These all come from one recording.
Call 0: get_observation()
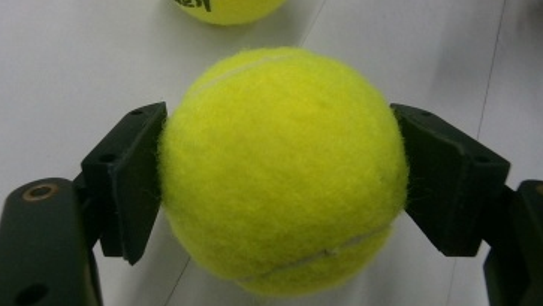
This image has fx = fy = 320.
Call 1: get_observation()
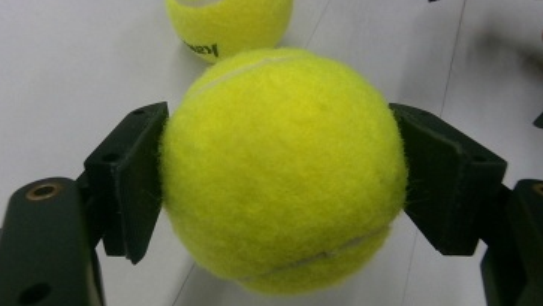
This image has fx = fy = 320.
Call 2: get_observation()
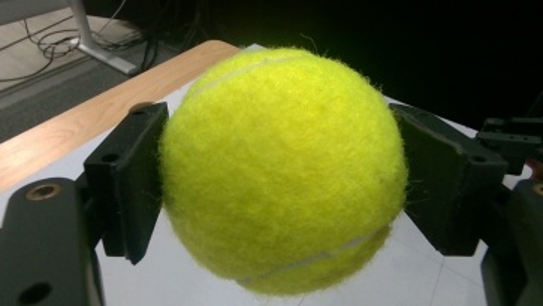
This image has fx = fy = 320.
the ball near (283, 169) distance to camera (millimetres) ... 74
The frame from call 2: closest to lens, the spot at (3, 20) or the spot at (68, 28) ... spot at (3, 20)
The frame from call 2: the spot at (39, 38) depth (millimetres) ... 1861
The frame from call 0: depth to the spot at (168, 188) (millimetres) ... 68
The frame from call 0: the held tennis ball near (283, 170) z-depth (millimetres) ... 58
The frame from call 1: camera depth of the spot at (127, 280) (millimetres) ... 131
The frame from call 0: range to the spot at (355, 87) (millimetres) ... 66
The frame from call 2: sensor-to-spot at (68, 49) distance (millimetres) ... 1787
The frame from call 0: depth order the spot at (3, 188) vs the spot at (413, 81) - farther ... spot at (413, 81)
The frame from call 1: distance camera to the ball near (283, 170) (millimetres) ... 70
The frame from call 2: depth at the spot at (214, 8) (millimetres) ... 1500
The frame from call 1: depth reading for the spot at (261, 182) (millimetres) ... 70
